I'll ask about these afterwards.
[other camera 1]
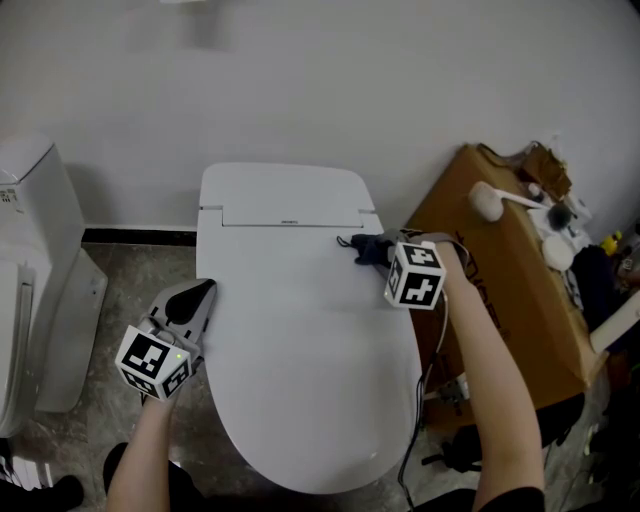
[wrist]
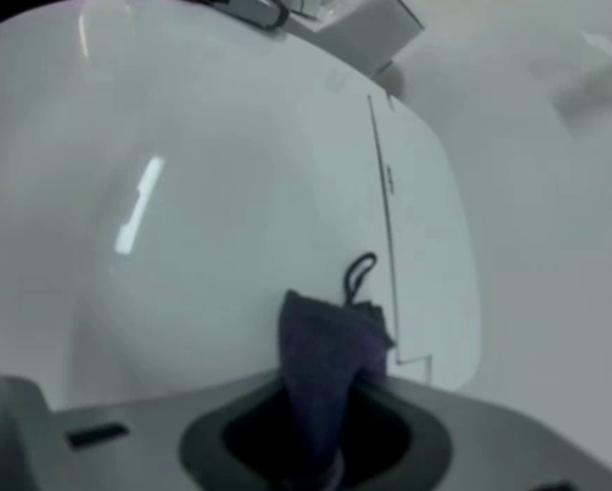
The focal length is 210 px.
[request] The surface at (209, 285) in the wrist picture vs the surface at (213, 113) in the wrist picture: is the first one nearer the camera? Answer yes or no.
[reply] yes
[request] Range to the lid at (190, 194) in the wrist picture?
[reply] 101 mm
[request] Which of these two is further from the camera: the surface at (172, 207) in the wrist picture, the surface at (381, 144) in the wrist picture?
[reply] the surface at (381, 144) in the wrist picture
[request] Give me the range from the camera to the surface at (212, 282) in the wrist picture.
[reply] 95 mm
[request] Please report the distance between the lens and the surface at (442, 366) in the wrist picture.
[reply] 157 mm
